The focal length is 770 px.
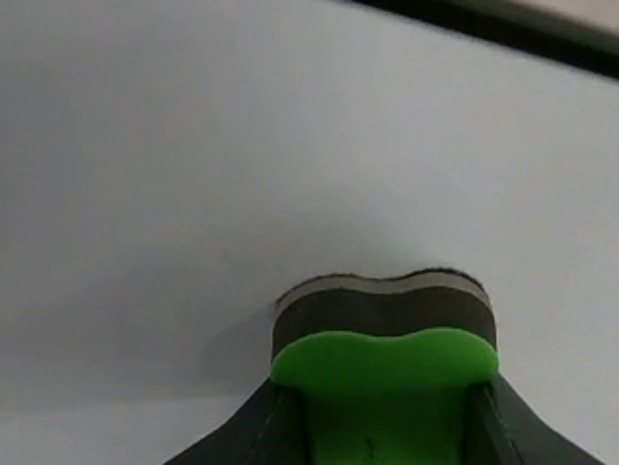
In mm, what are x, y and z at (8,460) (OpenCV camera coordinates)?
(-61, 47, 161)

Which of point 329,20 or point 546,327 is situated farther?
point 546,327

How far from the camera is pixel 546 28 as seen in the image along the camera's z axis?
10.2 centimetres

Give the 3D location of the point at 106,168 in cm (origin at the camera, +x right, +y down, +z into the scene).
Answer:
(-2.9, -0.9, 11.4)

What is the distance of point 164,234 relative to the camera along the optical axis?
12.5 cm

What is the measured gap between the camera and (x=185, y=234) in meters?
0.125

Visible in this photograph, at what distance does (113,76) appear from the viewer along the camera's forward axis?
0.103m

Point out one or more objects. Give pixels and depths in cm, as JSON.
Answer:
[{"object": "green eraser", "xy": [384, 318], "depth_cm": 12.5}, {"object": "whiteboard", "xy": [61, 160], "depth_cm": 11.2}]

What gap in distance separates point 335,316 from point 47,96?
5.3 centimetres

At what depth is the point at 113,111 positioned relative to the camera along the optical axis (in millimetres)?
107

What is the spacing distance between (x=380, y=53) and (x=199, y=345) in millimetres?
67

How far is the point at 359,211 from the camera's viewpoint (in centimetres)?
12.3

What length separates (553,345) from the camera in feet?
0.493

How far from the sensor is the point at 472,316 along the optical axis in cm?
12.4

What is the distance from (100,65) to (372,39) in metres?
0.035

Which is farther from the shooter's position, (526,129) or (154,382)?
(154,382)

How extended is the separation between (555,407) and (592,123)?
0.260 feet

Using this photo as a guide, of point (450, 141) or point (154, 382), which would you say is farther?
point (154, 382)
